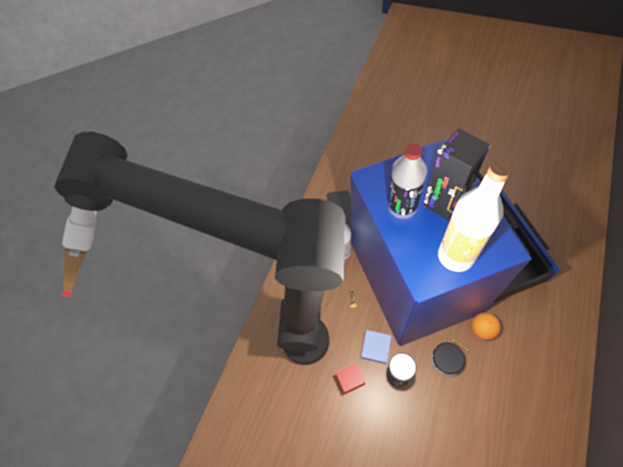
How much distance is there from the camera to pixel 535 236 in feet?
3.95

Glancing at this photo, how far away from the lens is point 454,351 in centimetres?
112.8

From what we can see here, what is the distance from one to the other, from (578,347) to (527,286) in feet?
0.66

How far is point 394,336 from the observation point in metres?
1.18

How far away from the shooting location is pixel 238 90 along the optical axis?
258.8 cm

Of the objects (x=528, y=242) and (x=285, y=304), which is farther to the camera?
(x=528, y=242)

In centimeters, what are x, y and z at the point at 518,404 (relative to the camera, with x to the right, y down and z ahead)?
(53.2, 43.9, 108.7)

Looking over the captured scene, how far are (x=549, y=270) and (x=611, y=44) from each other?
1.10 metres

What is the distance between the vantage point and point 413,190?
2.766 feet

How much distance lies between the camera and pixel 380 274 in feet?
3.56

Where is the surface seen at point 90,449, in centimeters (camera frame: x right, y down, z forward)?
(-89.2, 86.8, 170.3)

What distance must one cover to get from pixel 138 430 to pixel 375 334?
3.794 feet

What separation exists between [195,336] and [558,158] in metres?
1.59

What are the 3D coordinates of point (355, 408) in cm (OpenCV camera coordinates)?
(11.7, 46.1, 111.6)

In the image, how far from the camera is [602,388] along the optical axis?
1042 millimetres

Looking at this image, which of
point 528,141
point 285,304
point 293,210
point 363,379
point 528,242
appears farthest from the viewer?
point 528,141

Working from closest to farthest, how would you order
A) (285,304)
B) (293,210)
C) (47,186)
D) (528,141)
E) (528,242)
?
(293,210) < (285,304) < (528,242) < (528,141) < (47,186)

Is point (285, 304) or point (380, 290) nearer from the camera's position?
point (285, 304)

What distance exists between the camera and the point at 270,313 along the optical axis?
1259 millimetres

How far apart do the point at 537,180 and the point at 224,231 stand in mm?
1149

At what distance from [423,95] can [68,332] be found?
1.86 meters

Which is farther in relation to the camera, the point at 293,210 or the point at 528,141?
the point at 528,141

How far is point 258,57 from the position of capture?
2714 millimetres
